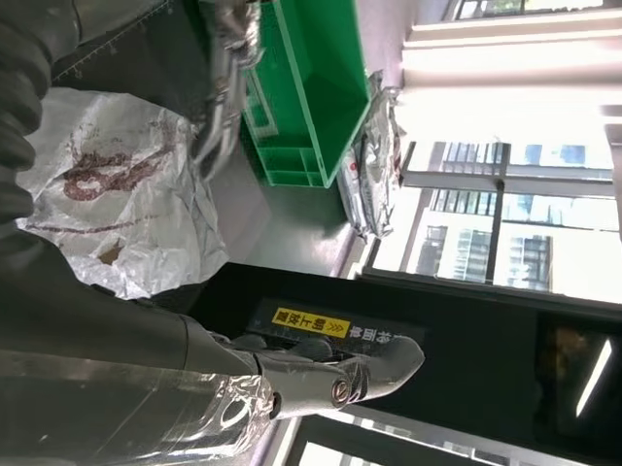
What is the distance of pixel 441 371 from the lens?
15.78 inches

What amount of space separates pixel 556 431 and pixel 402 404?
0.13 metres

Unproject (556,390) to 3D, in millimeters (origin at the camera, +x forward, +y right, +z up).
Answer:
(362, 216, -139)

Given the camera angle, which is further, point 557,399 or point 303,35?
point 303,35

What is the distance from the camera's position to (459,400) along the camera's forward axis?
1.240ft

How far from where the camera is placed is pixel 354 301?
0.48 meters

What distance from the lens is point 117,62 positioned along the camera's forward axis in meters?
0.41

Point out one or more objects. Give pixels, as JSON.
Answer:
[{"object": "crumpled grey parcel", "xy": [118, 184]}, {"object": "empty green delivery box", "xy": [312, 87]}]

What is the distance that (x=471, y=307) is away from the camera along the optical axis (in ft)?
1.44

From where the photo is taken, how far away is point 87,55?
1.258 feet

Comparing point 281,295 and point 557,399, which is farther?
point 281,295

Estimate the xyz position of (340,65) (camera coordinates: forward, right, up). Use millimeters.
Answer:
(844, 60, 337)

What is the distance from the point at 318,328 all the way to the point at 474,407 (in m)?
0.18

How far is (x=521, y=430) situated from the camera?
34.8cm

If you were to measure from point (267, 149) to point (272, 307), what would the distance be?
0.935 feet

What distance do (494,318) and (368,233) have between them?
0.69 metres

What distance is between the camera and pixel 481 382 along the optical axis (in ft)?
1.26

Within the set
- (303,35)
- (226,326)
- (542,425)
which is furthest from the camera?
(303,35)
